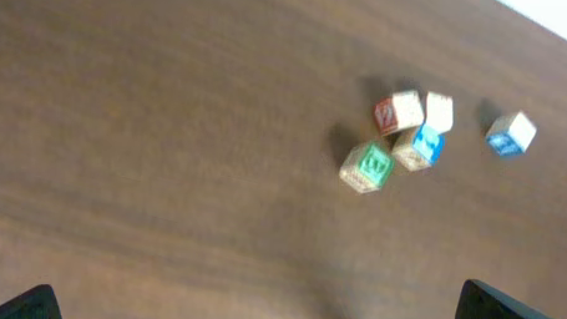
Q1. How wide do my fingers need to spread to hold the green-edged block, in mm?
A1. From the image, the width of the green-edged block is estimated at 30 millimeters.

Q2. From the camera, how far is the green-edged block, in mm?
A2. Measured from the camera, the green-edged block is 359 millimeters away.

